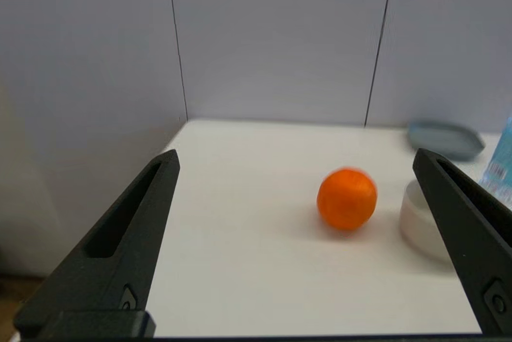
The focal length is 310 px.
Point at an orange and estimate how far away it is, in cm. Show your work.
Position in the image: (347, 199)
Endpoints: (337, 231), (356, 168)
Apparent size = √((356 - 337)² + (231 - 168)²) = 66 px
Physical size ≈ 8.1 cm
Distance = focal length × physical size / apparent size = 310 × 8.1 / 66 = 38.0 cm
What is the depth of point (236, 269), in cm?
35.2
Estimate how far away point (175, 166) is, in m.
0.117
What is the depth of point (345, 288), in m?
0.332
